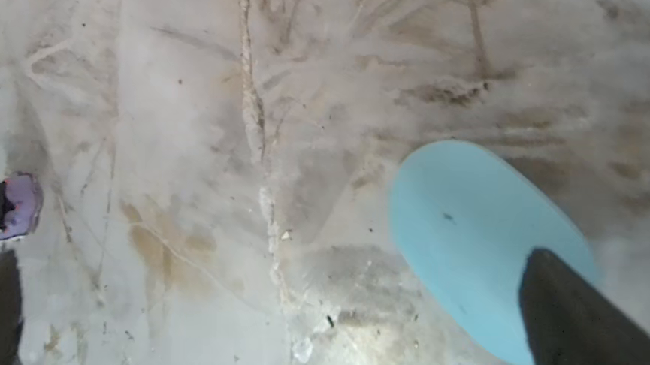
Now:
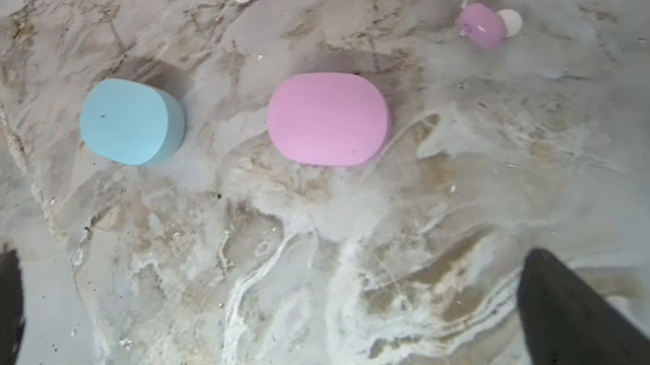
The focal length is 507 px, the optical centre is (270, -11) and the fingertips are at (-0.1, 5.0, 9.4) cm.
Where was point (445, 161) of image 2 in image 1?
out of view
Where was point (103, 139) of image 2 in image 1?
[420, 239]
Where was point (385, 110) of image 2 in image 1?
out of view
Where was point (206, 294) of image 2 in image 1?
out of view
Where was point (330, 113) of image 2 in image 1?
out of view
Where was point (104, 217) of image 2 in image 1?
[363, 326]
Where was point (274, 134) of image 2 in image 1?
out of view
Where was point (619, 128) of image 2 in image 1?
out of view
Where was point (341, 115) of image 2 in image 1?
out of view
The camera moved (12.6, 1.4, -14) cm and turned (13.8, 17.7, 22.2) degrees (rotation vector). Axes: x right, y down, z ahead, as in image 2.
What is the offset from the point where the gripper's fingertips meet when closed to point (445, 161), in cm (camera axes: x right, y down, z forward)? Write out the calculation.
In image 1: out of view, so can't triangulate
Depth by eye ≈ 23.9 cm
Right of the camera ≈ 8.3 cm
Down from the camera ≈ 7.6 cm
Offset = (right, down, depth) − fingertips = (8.3, 7.6, 23.9) − (-0.1, 5.0, 9.4) = (8.4, 2.6, 14.5) cm
Between the fingers? no
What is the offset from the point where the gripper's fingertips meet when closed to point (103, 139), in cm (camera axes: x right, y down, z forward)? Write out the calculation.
In image 1: (420, 239)
Lens distortion: small
With the camera's turn undone = (420, 239) rotated by (-13.8, -17.7, -22.2) degrees = (384, 329)
Parallax in x = 384 − 103 = 281 px
Pixels from centre = 384 − 270 = 114 px
Depth = (focal length × move right − pixels from centre × move ahead) / parallax = (507 × 12.6 − 114 × (-14)) / 281 = (6388.2 − (-1596)) / 281 = 7984.2 / 281 = 28.4 cm
Right of the camera ≈ -9.4 cm
Down from the camera ≈ 7.8 cm
Offset = (right, down, depth) − fingertips = (-9.4, 7.8, 28.4) − (-0.1, 5.0, 9.4) = (-9.3, 2.8, 19.0) cm
Between the fingers? no
